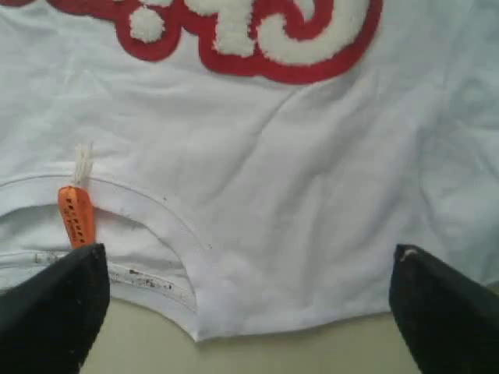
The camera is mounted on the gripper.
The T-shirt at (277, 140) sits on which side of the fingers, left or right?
right
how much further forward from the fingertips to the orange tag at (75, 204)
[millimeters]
104 mm
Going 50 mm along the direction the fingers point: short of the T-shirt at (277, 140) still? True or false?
true
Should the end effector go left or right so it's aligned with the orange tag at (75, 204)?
left
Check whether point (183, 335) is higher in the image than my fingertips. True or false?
false
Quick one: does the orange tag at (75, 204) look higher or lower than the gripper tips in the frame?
higher
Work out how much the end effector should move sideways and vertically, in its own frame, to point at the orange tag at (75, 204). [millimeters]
left by 103 mm, down by 27 mm
